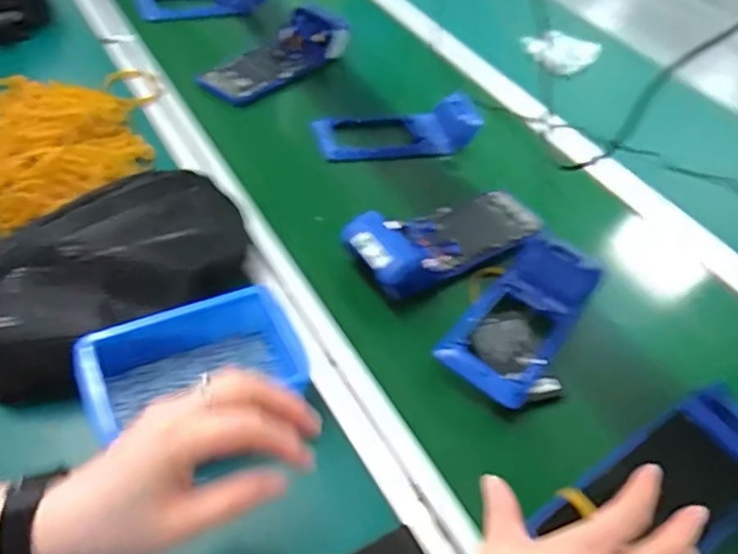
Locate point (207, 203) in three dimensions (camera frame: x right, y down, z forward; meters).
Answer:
(-0.142, -0.064, 0.546)

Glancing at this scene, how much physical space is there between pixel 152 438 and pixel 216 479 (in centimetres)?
3.8

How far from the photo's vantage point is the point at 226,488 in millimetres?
310

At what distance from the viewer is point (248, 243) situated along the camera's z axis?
0.55 metres

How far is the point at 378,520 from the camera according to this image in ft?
1.45

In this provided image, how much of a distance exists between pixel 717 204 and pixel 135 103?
69.9 centimetres

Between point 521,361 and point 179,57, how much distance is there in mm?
694

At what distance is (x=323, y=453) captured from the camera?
463mm

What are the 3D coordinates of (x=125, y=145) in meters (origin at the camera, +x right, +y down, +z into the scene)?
(-0.248, -0.134, 0.634)

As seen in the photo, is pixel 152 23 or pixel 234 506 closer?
pixel 234 506

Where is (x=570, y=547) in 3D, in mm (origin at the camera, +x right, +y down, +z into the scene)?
(108, 145, 334)

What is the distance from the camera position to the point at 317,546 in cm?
43.2

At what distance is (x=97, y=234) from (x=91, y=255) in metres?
0.02

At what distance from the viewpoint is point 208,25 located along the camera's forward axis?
3.002ft

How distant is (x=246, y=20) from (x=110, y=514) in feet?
2.70

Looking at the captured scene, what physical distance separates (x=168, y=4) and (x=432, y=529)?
81.9cm

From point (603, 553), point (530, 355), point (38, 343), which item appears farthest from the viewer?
point (530, 355)

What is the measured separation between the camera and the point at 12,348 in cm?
44.2

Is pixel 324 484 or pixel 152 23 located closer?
pixel 324 484

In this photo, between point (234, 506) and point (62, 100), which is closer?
point (234, 506)

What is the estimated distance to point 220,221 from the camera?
545 mm

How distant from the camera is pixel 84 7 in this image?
814 mm

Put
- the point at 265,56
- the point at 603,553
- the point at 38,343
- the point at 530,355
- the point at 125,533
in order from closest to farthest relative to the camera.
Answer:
the point at 125,533, the point at 603,553, the point at 38,343, the point at 530,355, the point at 265,56
